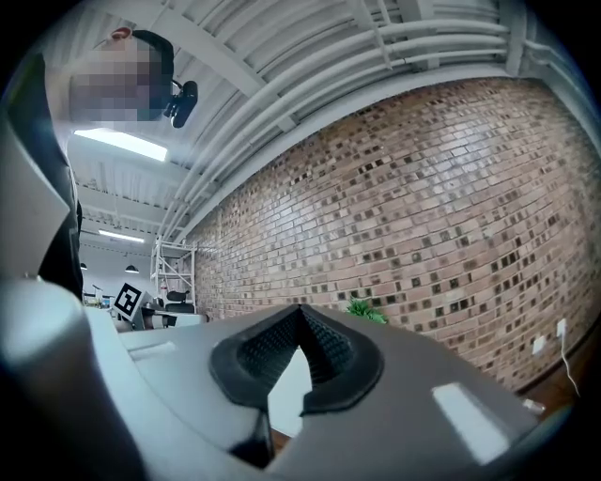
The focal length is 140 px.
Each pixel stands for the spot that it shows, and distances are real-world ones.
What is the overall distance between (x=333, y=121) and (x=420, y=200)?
3.209 feet

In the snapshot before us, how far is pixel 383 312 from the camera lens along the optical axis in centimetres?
63.6

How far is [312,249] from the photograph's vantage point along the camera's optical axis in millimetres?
936

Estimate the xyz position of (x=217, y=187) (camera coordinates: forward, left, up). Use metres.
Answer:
(2.054, 1.371, 0.802)

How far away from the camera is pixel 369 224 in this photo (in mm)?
764

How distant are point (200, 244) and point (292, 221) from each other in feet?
6.19

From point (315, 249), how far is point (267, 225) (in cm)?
52.1

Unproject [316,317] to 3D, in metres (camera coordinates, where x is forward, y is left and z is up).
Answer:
(0.090, -0.011, -0.056)

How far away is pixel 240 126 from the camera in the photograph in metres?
1.37

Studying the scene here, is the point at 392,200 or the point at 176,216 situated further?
the point at 176,216

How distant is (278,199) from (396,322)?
1.20 meters

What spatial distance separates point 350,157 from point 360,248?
638 millimetres

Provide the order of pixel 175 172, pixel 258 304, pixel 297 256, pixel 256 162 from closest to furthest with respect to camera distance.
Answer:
1. pixel 297 256
2. pixel 258 304
3. pixel 256 162
4. pixel 175 172

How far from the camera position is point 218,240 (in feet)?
5.51

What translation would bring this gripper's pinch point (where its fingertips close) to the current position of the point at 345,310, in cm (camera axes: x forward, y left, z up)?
(64.1, -26.0, -37.6)

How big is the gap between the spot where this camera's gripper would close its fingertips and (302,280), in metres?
0.86

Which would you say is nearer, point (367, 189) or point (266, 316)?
point (266, 316)

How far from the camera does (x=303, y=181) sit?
1.08m

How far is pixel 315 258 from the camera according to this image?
915 millimetres

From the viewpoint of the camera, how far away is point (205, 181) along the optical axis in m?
1.68

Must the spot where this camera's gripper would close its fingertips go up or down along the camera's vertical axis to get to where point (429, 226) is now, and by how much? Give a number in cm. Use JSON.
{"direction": "up", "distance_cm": 10.2}

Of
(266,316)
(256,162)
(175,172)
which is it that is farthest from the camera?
(175,172)

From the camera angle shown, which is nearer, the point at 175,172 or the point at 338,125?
the point at 338,125

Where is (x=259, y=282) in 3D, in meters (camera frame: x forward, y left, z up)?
(1.149, 0.355, -0.390)

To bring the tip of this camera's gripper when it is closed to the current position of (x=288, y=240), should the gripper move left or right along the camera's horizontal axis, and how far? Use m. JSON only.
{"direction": "left", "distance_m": 0.087}

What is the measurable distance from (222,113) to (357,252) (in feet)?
6.47

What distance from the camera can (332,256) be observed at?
850 millimetres
